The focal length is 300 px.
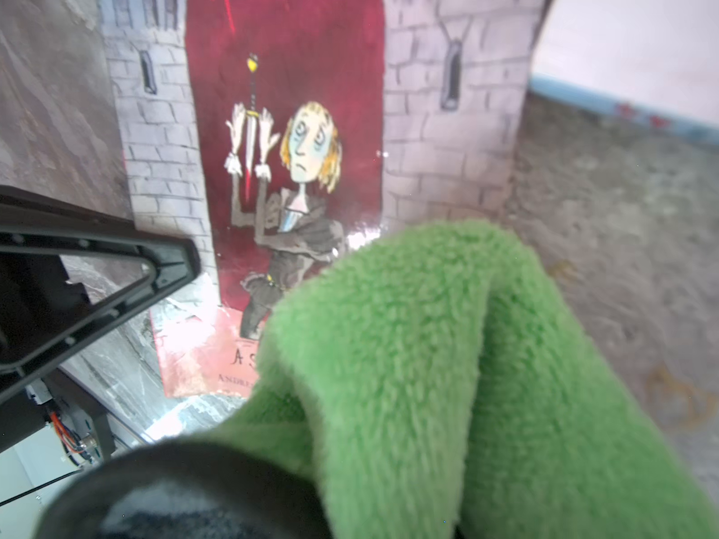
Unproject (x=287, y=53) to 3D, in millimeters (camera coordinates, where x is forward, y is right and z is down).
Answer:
(86, -20, -57)

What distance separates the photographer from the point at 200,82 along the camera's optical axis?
0.344 ft

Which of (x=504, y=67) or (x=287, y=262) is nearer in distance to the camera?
(x=504, y=67)

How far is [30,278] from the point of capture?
0.116 meters

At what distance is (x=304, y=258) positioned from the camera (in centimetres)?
10.6

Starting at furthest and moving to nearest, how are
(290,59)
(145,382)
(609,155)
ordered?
(145,382), (290,59), (609,155)

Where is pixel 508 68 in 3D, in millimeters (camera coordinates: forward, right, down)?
(62, 32, -40)

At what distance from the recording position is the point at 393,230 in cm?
8.8

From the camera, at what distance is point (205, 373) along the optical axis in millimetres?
158

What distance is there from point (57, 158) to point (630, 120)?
0.802 feet

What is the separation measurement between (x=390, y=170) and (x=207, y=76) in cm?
7.1

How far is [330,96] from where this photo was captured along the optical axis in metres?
0.084

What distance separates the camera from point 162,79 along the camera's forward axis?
0.370 feet

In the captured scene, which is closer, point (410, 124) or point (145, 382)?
point (410, 124)

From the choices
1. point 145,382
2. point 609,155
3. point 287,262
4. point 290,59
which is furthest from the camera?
point 145,382

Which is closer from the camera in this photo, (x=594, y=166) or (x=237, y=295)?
(x=594, y=166)

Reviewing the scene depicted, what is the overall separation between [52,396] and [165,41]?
336 mm

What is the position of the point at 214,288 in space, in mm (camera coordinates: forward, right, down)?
(132, -61, 7)

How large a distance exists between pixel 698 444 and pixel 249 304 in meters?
0.141

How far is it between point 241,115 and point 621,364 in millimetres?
128

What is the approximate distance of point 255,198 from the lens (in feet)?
0.356

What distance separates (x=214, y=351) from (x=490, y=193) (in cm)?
13.7

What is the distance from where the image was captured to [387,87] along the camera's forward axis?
0.076 meters
